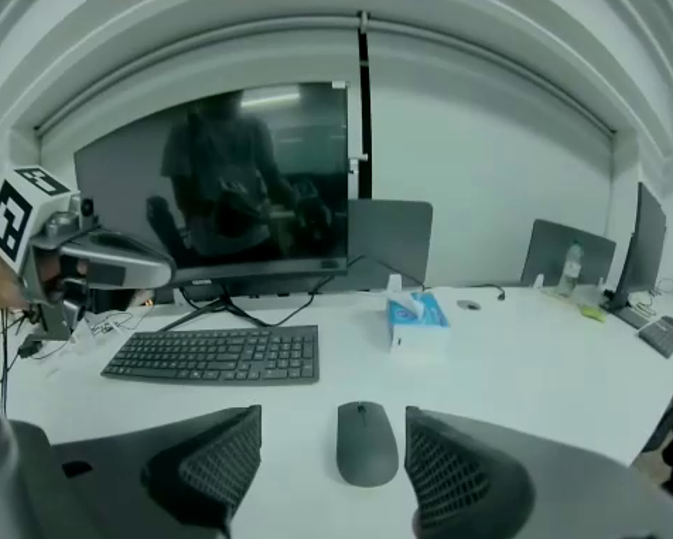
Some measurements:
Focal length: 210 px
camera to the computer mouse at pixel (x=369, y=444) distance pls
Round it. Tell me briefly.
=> Somewhere near 0.16 meters.
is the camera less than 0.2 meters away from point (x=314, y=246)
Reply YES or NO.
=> NO
